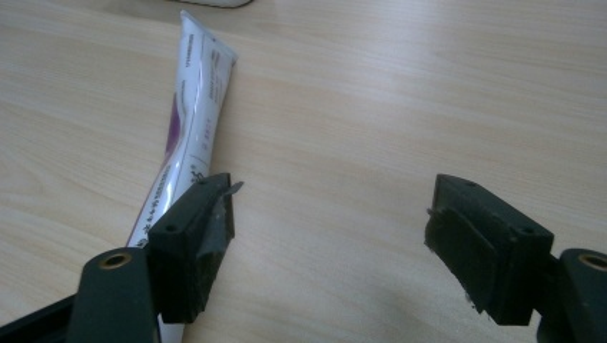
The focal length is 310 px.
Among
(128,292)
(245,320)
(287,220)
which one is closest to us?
(128,292)

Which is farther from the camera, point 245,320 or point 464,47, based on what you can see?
point 464,47

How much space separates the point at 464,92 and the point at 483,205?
0.479ft

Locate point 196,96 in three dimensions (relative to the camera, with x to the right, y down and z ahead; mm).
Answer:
(-55, -39, 160)

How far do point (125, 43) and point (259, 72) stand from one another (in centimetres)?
13.1

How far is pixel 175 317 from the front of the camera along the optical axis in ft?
0.229

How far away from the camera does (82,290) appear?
55 mm

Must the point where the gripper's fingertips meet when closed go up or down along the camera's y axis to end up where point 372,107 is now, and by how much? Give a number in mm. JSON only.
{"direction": "up", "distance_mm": 46}

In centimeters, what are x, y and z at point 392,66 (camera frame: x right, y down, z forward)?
(6.2, -7.3, 21.5)

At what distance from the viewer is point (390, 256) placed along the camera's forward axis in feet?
0.448

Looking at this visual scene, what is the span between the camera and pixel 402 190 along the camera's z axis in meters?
0.156

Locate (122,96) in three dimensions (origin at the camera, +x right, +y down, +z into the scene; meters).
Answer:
(-0.128, -0.053, 0.219)

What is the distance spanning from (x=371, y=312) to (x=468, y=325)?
0.121 ft

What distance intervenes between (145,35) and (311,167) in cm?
20.8

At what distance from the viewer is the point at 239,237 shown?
5.81 inches

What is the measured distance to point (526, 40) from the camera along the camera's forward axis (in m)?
0.221

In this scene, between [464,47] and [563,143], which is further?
[464,47]

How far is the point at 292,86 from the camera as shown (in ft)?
0.689

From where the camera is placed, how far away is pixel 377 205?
0.152m

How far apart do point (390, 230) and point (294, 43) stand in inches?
6.56

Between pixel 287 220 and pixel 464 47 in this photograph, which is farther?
pixel 464 47

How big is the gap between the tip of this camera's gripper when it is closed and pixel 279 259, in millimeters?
47

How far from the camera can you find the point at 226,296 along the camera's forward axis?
0.132 metres

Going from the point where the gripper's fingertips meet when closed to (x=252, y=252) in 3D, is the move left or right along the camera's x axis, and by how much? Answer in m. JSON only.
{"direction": "left", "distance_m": 0.032}

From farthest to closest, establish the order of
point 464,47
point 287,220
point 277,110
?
point 464,47 > point 277,110 > point 287,220

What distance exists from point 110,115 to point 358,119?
164 millimetres

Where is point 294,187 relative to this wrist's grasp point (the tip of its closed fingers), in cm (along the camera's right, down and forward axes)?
(-1.3, 0.2, 4.9)
